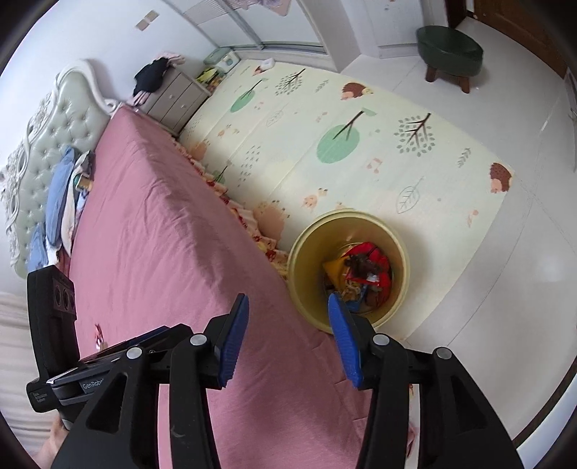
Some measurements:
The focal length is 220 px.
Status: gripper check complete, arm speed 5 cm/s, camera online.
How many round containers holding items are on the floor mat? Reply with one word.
One
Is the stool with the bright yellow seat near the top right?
No, its seat is dark green.
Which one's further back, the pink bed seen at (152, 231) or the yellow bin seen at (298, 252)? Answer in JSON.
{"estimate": "yellow bin"}
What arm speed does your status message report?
5 cm/s
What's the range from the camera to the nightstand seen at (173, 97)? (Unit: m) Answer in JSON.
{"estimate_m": 1.150}
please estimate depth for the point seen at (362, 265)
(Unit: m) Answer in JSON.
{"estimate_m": 0.624}
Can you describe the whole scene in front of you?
I'm looking down at a bedroom with a bed covered in a pink spread and a tufted headboard on the left. Beside it, a pale mat with tree and leaf drawings lies on a light tiled floor, with a round container of colourful items on it. A grey nightstand stands near the head of the bed, and a dark green stool is at the top right.
